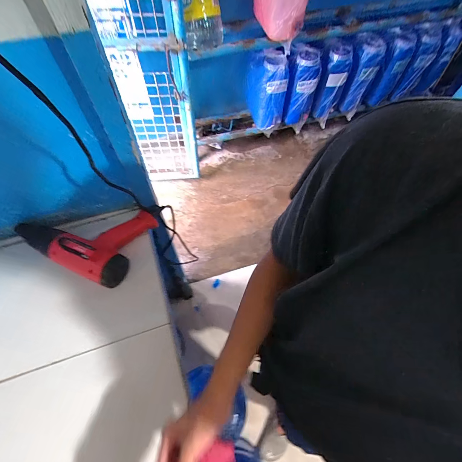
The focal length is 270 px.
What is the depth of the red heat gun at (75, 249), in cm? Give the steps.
Edges: (19, 235), (157, 220)
True size ≈ 30.8 cm
Size in the image = sqrt((157 - 19)^2 + (235 - 220)^2) = 139 px
Distance from the camera = focal length * true size / size in the image = 270 * 30.8 / 139 = 59.8 cm
